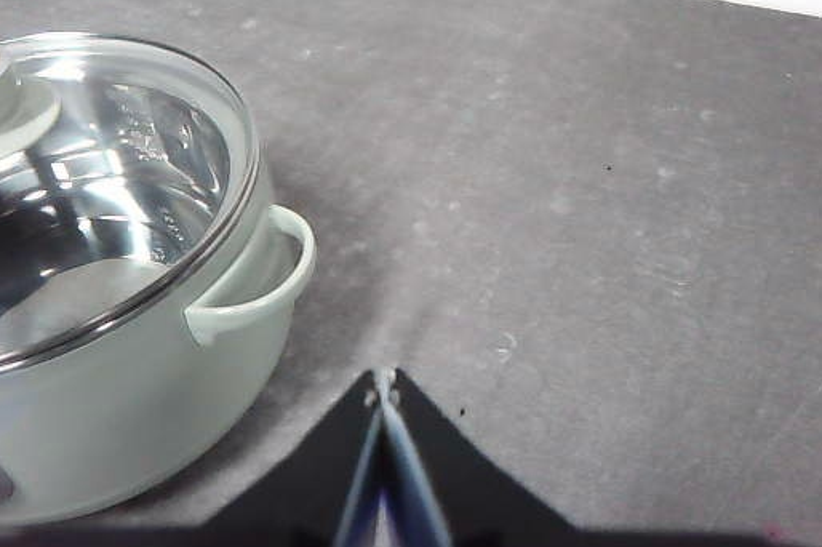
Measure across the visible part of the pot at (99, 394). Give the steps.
Real size ≈ 25.3 cm
Edges: (87, 32), (87, 514)
Apparent size = 514 − 32 = 482 px
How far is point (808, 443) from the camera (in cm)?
37.4
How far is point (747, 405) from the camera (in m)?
0.391
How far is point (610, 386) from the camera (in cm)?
40.4
